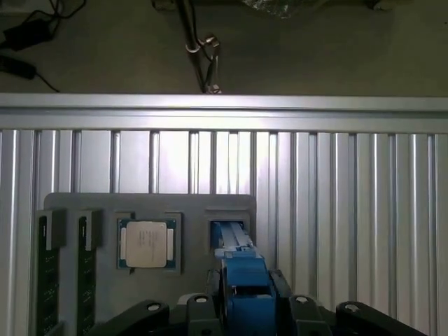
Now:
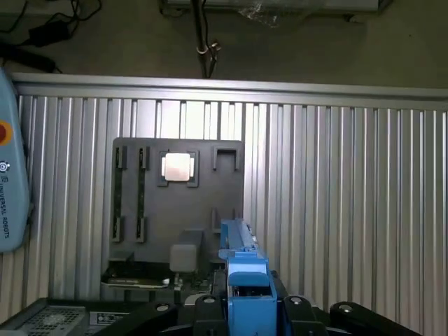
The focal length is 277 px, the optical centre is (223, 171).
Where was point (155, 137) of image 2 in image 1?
[111, 191]
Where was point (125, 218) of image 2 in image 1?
[65, 324]
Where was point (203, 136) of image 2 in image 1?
[188, 187]
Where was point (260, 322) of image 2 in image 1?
moved
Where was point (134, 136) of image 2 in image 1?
[77, 189]
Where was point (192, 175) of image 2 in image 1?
[171, 258]
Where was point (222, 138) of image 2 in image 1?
[218, 190]
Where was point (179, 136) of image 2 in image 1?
[149, 189]
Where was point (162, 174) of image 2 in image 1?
[122, 257]
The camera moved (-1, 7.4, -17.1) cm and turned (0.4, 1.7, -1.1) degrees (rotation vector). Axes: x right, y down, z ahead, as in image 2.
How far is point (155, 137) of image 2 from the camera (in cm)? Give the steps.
In image 1: (111, 191)
Lens distortion: small
Corrected for the turn = (111, 191) rotated by (-0.4, -1.7, 1.1) degrees = (101, 191)
Disparity in x = 101 - 155 = -54 px
Pixels from centre = 101 - 223 = -122 px
Depth = (focal length × move right - pixels from centre × move ahead) / disparity = (277 × (-1) - (-122) × (-17.1)) / (-54) = (-277 - 2086.2) / (-54) = -2363.2 / (-54) = 43.8 cm
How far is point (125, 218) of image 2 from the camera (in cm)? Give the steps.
In image 1: (65, 324)
Lens distortion: small
Corrected for the turn = (65, 324) rotated by (-0.4, -1.7, 1.1) degrees = (50, 326)
Disparity in y = 326 - 218 = 108 px
Pixels from centre = 326 - 171 = 155 px
Depth = (focal length × move down - pixels from centre × move ahead) / disparity = (277 × 7.4 - 155 × (-17.1)) / 108 = (2049.8 - (-2650.5)) / 108 = 4700.3 / 108 = 43.5 cm
